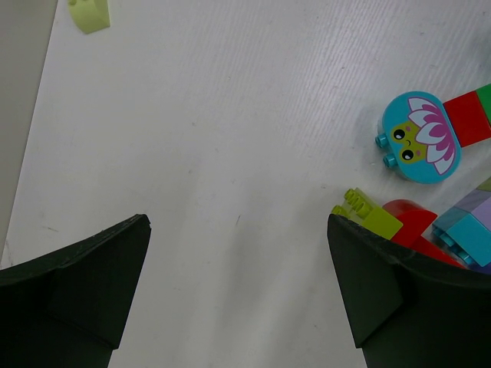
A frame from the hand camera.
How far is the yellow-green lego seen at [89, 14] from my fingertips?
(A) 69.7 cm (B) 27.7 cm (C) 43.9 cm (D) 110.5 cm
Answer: (B) 27.7 cm
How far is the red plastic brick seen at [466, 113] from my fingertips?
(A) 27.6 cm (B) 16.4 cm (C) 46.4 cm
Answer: (B) 16.4 cm
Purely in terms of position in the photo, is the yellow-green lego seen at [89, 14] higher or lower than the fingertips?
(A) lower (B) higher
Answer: (B) higher
